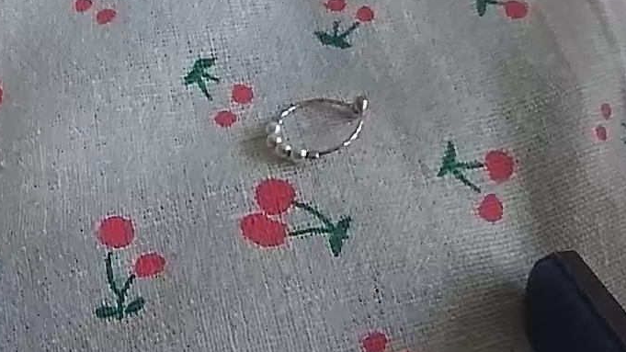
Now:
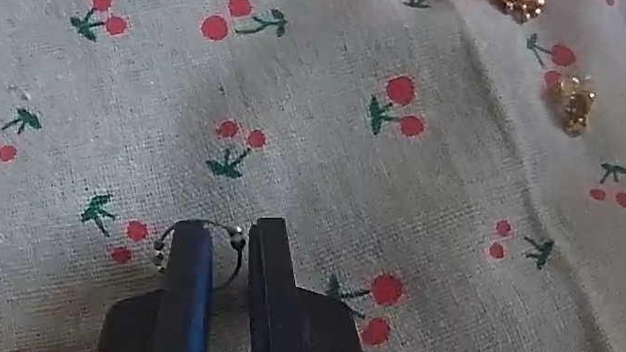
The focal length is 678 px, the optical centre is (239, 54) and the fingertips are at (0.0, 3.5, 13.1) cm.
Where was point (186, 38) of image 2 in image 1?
out of view
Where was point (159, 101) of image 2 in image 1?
out of view
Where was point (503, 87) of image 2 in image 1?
out of view
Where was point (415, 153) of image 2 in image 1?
[522, 35]
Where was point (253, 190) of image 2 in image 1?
[363, 60]
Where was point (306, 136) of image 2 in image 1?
[415, 14]
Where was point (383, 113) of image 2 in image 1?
out of view
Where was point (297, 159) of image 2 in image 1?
[408, 34]
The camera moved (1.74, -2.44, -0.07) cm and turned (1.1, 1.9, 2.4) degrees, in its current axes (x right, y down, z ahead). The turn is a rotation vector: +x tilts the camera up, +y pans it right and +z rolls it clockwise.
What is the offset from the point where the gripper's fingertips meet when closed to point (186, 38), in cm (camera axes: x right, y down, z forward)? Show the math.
Match in image 1: out of view, so can't triangulate
Depth by eye ~ 15.2 cm
Right of the camera = (x - centre x) * depth / focal length = (186 - 239) * 15.2 / 678 = -1.2 cm
Down from the camera = (y - centre y) * depth / focal length = (38 - 54) * 15.2 / 678 = -0.4 cm
From the fingertips = (right, down, depth) - fingertips = (-1.2, -0.4, 15.2) - (0.0, 3.5, 13.1) = (-1.2, -3.9, 2.1) cm
Would the fingertips close on that exact spot? no
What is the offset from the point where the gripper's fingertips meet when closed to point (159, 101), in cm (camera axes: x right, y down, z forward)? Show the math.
Match in image 1: out of view, so can't triangulate
Depth by eye ~ 14.3 cm
Right of the camera = (x - centre x) * depth / focal length = (159 - 239) * 14.3 / 678 = -1.7 cm
Down from the camera = (y - centre y) * depth / focal length = (101 - 54) * 14.3 / 678 = 1.0 cm
From the fingertips = (right, down, depth) - fingertips = (-1.7, 1.0, 14.3) - (0.0, 3.5, 13.1) = (-1.7, -2.5, 1.2) cm
Would the fingertips close on that exact spot? no
